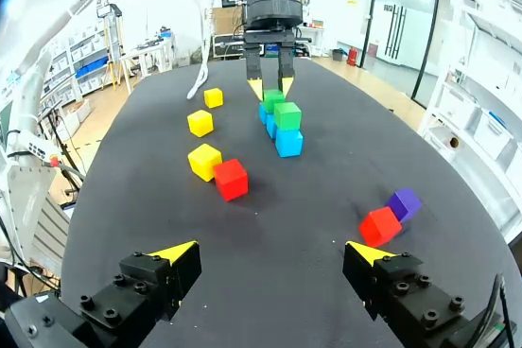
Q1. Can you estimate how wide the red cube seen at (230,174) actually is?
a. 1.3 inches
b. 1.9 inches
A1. a

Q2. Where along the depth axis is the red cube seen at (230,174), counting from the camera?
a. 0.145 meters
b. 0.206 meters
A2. b

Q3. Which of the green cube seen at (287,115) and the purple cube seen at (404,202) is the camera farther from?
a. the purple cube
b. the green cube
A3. b

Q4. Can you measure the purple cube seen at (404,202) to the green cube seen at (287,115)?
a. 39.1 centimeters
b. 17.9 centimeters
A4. b

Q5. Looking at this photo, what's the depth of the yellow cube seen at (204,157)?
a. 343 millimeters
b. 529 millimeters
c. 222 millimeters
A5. c

